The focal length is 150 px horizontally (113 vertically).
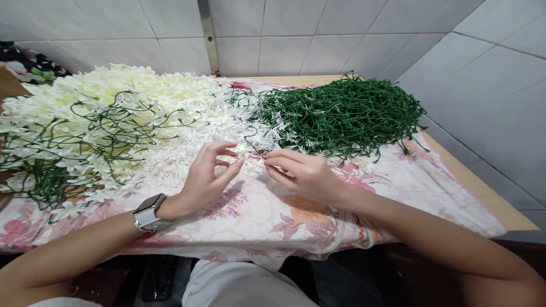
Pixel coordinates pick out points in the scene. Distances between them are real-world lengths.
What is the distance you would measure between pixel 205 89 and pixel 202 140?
0.20 m

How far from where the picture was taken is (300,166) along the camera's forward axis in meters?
0.18

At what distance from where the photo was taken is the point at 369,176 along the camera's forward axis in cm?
31.1

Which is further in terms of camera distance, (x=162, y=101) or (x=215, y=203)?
(x=162, y=101)

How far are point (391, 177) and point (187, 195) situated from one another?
35.0cm

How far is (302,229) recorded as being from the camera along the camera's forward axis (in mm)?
227

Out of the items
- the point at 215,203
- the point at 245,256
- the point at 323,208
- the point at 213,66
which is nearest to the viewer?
the point at 215,203

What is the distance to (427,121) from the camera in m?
0.59

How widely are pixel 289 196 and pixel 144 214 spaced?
0.21 meters

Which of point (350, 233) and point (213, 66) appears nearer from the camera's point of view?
point (350, 233)

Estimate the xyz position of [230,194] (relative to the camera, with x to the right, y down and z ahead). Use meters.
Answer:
(-0.073, 0.092, 0.238)

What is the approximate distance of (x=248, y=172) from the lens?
0.877 ft

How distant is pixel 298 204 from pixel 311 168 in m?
0.11

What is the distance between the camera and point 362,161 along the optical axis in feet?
1.08

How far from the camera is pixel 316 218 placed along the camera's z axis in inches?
9.47

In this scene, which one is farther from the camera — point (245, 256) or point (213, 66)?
point (213, 66)

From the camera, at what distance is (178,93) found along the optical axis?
0.977 ft

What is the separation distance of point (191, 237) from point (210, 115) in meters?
0.29

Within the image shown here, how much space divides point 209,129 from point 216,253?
41.3cm

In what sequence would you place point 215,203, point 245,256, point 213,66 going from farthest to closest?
point 213,66 > point 245,256 > point 215,203

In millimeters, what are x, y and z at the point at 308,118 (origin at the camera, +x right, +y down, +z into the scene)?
(68, -91, 318)

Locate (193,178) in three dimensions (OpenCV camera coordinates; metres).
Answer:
(-0.102, 0.043, 0.170)

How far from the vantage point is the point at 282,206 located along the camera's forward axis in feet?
0.80
